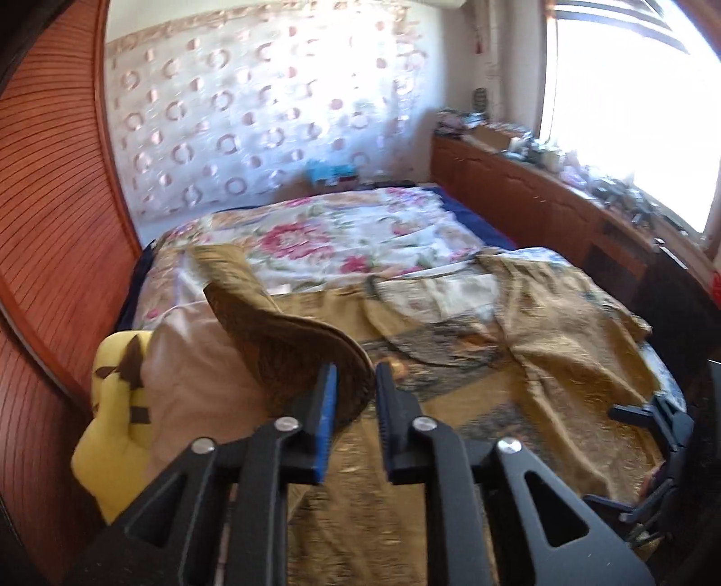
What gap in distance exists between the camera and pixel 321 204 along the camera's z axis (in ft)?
4.101

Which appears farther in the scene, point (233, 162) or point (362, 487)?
point (233, 162)

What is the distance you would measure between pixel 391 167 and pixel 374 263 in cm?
148.8

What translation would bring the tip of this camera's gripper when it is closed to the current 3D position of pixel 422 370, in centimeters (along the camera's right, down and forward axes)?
(6.9, 4.0, 15.0)

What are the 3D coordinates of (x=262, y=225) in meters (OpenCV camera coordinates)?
(-0.409, -0.321, 1.115)

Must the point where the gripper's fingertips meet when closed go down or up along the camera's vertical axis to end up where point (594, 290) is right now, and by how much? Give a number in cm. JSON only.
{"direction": "up", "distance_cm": 5.1}

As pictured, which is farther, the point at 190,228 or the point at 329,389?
the point at 190,228

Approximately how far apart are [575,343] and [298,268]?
0.783m

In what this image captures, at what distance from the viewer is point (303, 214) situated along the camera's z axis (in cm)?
117.9

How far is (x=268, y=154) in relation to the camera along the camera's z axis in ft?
5.420

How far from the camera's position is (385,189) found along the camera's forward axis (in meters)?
1.408

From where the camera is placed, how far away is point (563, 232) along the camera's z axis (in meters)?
1.174

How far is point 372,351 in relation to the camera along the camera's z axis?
298 millimetres

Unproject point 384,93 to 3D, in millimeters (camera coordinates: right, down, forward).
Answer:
(196, -1499, 1596)

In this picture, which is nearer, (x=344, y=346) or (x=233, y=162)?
(x=344, y=346)

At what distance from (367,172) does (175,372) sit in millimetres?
2068

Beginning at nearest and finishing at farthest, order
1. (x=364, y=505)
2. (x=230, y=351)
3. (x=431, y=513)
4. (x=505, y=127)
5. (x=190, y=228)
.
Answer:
1. (x=431, y=513)
2. (x=364, y=505)
3. (x=230, y=351)
4. (x=190, y=228)
5. (x=505, y=127)

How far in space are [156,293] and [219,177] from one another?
49.48 inches

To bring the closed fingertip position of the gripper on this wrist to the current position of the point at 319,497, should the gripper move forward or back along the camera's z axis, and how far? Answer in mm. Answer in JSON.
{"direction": "forward", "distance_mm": 44}

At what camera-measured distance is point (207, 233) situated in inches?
41.03

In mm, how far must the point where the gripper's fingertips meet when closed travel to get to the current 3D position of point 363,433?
124

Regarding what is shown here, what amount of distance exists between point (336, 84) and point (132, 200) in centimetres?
165.5

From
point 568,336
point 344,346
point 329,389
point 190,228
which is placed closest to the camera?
point 329,389

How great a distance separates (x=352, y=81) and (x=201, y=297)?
1747mm

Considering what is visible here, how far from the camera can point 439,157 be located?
201.1 cm

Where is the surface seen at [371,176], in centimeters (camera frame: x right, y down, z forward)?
(11.3, -96.6, 202.2)

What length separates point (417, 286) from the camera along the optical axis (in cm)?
38.5
